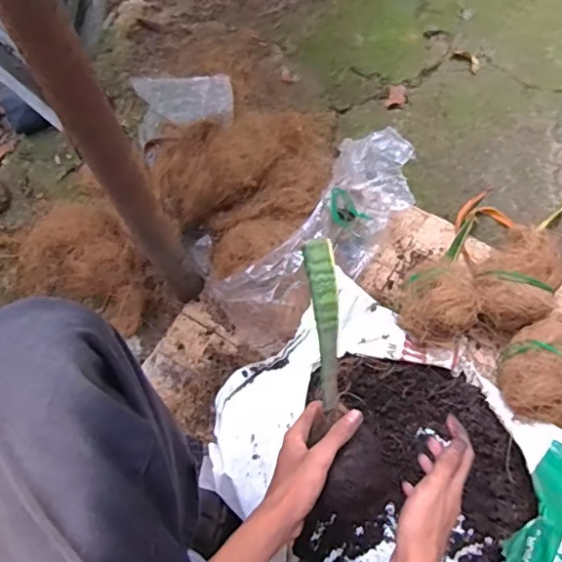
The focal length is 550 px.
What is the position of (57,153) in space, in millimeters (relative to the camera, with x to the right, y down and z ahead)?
(-400, -228, 982)

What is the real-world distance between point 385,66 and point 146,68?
1.566ft

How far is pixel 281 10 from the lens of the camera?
1188mm

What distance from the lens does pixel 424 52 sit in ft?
3.695

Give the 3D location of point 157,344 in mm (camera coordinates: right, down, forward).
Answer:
(-184, 95, 819)

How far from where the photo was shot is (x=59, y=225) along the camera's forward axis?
2.607 ft

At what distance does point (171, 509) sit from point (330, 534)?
1.085ft

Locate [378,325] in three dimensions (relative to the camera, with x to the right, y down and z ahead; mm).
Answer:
(140, 64, 791)

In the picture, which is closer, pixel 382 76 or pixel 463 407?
pixel 463 407

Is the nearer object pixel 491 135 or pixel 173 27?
pixel 491 135

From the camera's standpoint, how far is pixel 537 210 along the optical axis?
91.9 centimetres

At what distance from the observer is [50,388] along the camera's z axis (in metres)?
0.327

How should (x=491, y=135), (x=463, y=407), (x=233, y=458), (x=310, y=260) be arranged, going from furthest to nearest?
(x=491, y=135)
(x=463, y=407)
(x=233, y=458)
(x=310, y=260)

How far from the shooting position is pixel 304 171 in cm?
87.4

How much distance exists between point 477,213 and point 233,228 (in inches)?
16.28

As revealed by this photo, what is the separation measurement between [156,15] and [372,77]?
1.590ft

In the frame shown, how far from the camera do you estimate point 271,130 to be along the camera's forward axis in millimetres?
855

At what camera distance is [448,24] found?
3.817ft

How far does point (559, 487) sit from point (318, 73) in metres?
0.831

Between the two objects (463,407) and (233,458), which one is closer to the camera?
(233,458)

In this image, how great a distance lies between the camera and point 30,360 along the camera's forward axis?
32.6cm

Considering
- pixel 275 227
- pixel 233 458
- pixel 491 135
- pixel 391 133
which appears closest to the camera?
pixel 233 458

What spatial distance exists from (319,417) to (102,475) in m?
0.254
